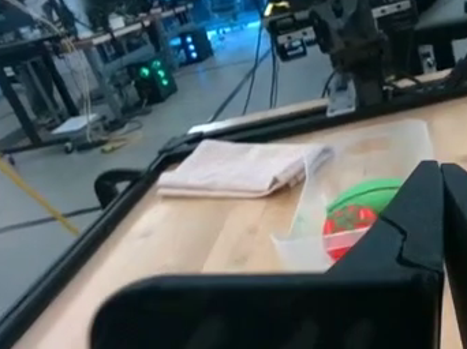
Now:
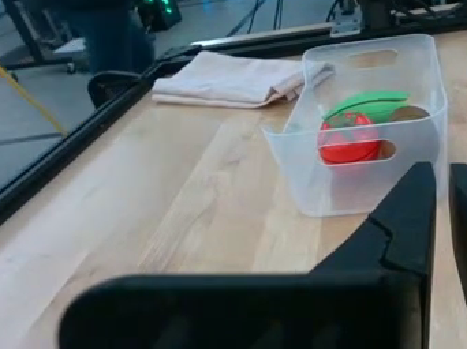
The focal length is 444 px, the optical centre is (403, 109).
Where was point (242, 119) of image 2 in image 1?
[247, 210]
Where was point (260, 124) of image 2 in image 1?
[265, 214]
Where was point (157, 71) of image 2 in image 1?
[161, 163]
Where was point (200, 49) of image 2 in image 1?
[201, 137]
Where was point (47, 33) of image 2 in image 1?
[44, 113]
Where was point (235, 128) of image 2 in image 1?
[241, 221]
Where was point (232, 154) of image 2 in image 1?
[240, 250]
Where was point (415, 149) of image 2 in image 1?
hidden
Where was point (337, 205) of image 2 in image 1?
hidden
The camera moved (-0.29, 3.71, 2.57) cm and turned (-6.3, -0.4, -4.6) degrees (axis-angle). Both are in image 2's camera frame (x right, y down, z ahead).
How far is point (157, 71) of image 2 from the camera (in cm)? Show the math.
Match in image 1: (161, 163)
Lens distortion: small
Without the rotation = (161, 163) rotated by (6.3, 0.4, 4.6) degrees = (165, 95)
Disparity in y = 95 - 71 = 24 px
Pixels from centre = 95 - 109 = -14 px
Depth = (focal length * move down - pixels from centre * move ahead) / disparity = (444 * 3.71 - (-14) * 2.57) / 24 = (1647.24 - (-35.98)) / 24 = 1683.22 / 24 = 70.1 cm
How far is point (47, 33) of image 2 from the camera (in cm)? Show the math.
Match in image 1: (44, 113)
Lens distortion: too large to triangulate
Estimated depth ~ 381.3 cm
